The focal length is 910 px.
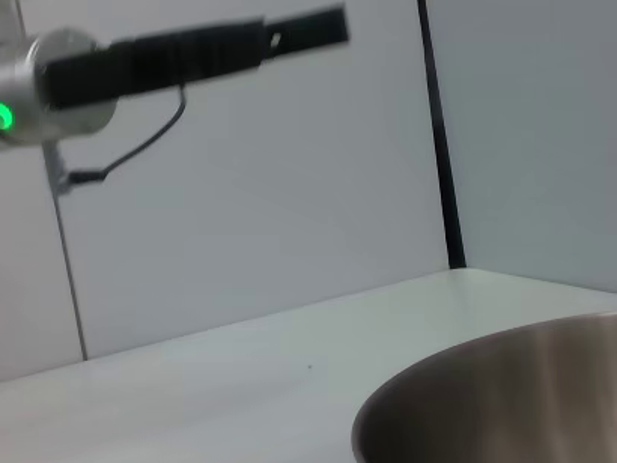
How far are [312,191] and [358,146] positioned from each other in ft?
0.23

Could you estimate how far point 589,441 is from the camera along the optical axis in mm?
396

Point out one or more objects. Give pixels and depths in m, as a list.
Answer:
- wall (599,60): 0.744 m
- worktop (149,438): 0.616 m

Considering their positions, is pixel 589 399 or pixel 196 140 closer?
pixel 589 399

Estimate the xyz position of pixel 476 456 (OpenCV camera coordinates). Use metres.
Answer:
(0.070, 0.094, 0.383)

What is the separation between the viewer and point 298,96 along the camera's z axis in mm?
916

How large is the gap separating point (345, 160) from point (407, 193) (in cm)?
8.4

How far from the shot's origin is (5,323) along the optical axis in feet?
2.70

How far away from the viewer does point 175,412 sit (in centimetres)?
65.8

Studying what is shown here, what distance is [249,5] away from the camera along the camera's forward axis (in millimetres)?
886

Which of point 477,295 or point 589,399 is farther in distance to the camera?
point 477,295

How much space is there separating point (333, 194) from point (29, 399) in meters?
0.36

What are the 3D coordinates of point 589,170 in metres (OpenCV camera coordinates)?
(0.243, -0.053, 0.784)

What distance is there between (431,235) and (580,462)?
61.5cm

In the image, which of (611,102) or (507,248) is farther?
(507,248)

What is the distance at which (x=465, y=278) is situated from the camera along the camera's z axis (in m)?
0.95

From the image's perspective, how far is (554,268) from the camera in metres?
0.86

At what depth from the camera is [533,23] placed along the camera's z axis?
808mm
